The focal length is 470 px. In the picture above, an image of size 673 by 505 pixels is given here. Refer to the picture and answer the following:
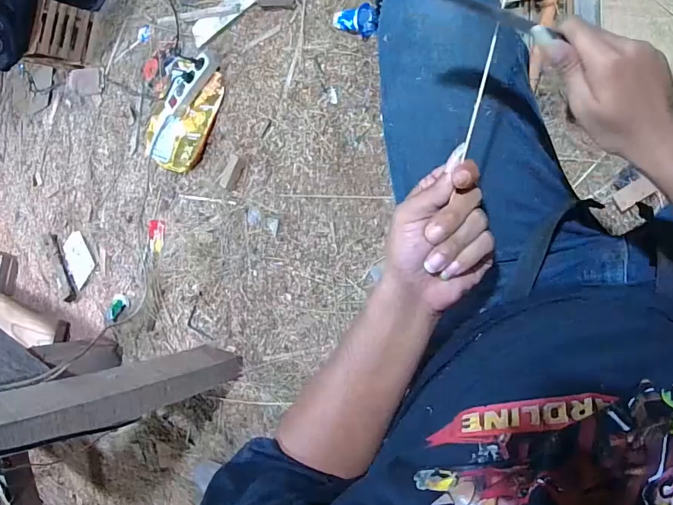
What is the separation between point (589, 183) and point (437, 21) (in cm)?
53.7

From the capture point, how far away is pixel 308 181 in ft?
3.348

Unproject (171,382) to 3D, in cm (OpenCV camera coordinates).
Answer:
(-32.8, 25.7, 85.6)

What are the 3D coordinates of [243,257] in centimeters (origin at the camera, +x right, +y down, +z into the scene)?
(-21.8, 1.6, 109.0)

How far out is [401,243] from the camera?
0.353 metres

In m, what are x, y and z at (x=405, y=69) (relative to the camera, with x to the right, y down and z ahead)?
(0.061, -0.169, 0.408)

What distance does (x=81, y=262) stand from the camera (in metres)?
1.388

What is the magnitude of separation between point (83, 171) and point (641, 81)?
1568mm

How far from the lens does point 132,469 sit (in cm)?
123.9

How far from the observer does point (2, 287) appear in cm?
153.0

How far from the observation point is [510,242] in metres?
0.424

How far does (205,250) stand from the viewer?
113.3cm

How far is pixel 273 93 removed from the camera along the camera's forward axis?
1065 millimetres

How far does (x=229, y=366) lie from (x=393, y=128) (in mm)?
767

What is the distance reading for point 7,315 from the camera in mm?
1423

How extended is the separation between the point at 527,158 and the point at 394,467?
30.1 centimetres
